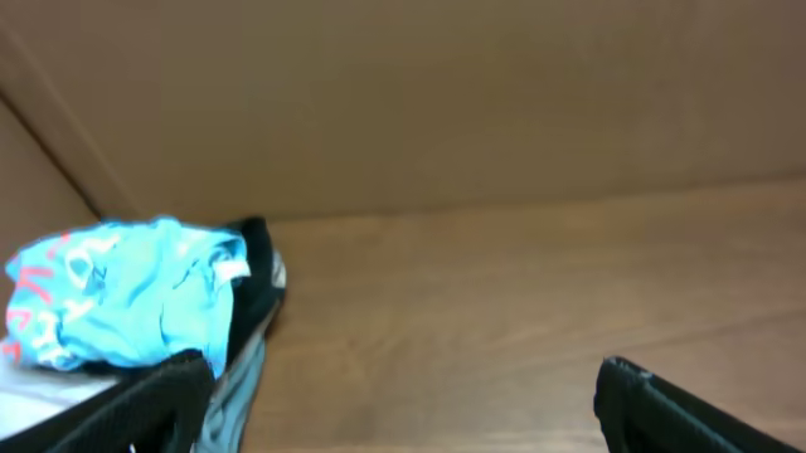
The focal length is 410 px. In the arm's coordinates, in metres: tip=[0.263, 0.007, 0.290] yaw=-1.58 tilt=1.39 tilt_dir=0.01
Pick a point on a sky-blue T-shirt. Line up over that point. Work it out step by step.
Sky-blue T-shirt: at (126, 296)
Where the gripper would land: below the image
Gap right in the image ≈ -0.256 m
Gap up in the image ≈ 0.193 m
Image right, in the arm's axes = (cos(yaw), sin(yaw)) = (cos(-1.58), sin(-1.58)) = (-0.009, -1.000)
Image up, in the arm's axes = (-sin(yaw), cos(yaw)) = (1.000, -0.009)
Move = gap right * image right + gap up * image up = -0.256 * (-0.009, -1.000) + 0.193 * (1.000, -0.009) = (0.195, 0.254) m
Target = tip + move = (0.263, 0.007) + (0.195, 0.254) = (0.458, 0.261) m
Length of the move = sqrt(0.195^2 + 0.254^2) = 0.320 m
Lined up to begin with (within 0.02 m)? 0.320 >= 0.02, so no
